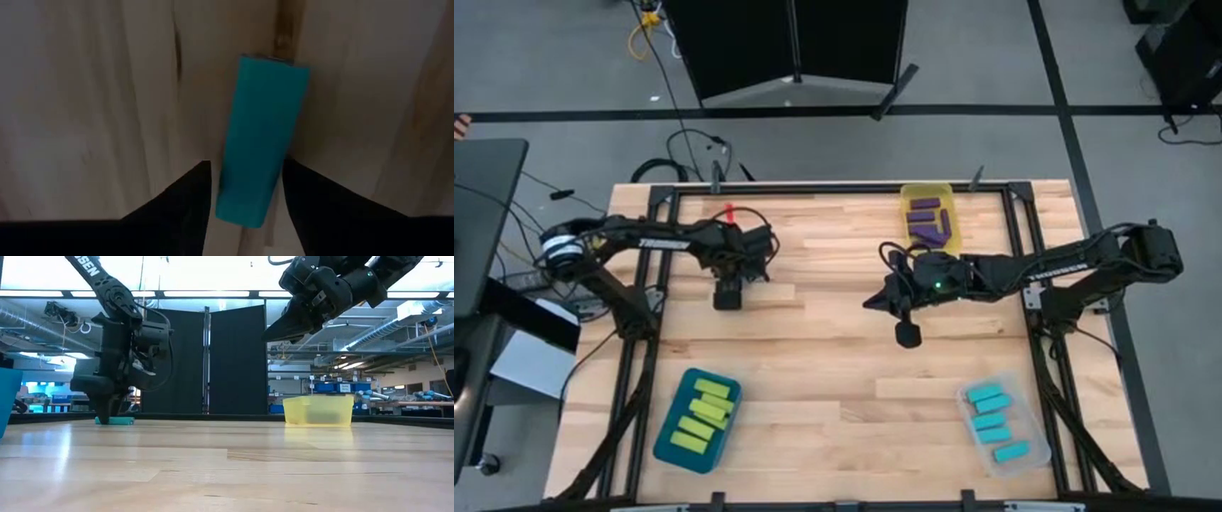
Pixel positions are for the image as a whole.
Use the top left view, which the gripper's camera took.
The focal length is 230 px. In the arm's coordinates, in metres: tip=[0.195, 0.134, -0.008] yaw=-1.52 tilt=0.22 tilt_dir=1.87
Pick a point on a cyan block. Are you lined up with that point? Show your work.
Cyan block: at (262, 135)
Spot straight below the gripper: (249, 170)
Error right in the image ≈ 0.006 m
Error up in the image ≈ 0.027 m
Image right, in the arm's axes = (cos(yaw), sin(yaw)) = (cos(-1.52), sin(-1.52)) = (0.051, -0.999)
Image up, in the arm's axes = (-sin(yaw), cos(yaw)) = (0.999, 0.051)
Move = error right · image right + error up · image up = 0.006 · (0.051, -0.999) + 0.027 · (0.999, 0.051) = (0.027, -0.005) m
Target = tip + move = (0.195, 0.134) + (0.027, -0.005) = (0.222, 0.129) m
Distance to move = √(0.027² + (-0.005)²) = 0.027 m
Lined up (within 0.02 m)? 0.027 ≥ 0.02, so no
